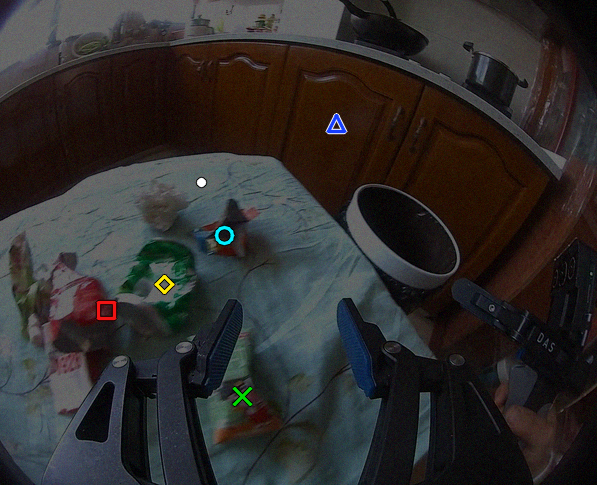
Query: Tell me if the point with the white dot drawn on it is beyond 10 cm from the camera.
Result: Yes
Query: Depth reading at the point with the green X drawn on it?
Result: 11.6 cm
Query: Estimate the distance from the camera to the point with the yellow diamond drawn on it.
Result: 17.6 cm
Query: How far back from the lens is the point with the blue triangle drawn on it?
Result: 63.9 cm
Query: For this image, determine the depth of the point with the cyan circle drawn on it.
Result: 23.0 cm
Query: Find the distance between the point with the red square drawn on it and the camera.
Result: 12.5 cm
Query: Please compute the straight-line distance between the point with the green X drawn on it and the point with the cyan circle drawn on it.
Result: 15.6 cm
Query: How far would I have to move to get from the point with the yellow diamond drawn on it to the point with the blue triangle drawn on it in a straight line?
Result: 67.3 cm
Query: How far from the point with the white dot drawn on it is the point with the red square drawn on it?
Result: 25.5 cm
